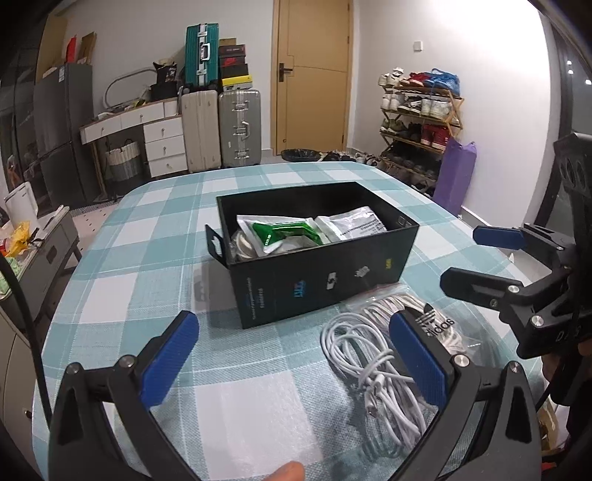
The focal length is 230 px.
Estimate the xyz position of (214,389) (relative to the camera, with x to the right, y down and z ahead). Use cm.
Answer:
(-5.9, 10.6, 13.7)

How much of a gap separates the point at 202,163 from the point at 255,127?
541 millimetres

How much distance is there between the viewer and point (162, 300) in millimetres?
202

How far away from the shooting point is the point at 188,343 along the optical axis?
92 mm

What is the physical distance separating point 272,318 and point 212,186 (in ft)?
1.184

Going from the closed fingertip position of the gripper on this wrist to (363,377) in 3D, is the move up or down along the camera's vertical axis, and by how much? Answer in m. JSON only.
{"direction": "down", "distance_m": 0.054}

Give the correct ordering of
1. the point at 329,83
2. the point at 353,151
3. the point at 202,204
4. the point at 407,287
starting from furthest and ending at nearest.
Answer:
the point at 353,151 > the point at 329,83 > the point at 202,204 > the point at 407,287

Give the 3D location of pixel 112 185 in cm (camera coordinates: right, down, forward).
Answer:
(-163.9, -54.8, 150.6)

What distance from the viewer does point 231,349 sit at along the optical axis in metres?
0.167

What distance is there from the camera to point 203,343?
0.552 ft

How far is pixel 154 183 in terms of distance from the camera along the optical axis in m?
0.491

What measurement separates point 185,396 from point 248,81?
2.058m

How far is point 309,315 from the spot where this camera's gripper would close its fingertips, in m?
0.077

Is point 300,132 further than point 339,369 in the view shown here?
Yes

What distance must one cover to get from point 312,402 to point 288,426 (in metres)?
0.025

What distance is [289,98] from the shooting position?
6.654ft

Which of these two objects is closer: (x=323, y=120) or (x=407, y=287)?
(x=407, y=287)

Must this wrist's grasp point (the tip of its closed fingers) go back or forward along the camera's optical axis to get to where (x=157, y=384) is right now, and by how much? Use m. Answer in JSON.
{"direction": "back", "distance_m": 0.071}

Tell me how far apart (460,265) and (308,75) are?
2469 millimetres

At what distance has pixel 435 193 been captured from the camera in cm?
128.0

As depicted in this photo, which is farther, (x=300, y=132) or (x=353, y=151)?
(x=353, y=151)

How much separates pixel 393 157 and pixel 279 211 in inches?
67.20

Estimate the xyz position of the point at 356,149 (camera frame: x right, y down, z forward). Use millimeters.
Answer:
(734, -1154, 2482)

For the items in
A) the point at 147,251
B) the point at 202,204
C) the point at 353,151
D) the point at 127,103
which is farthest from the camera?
the point at 353,151

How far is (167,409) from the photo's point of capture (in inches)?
4.50

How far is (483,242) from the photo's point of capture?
167mm

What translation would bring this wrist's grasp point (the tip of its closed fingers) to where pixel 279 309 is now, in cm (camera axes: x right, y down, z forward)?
(-1.2, 1.8, 5.4)
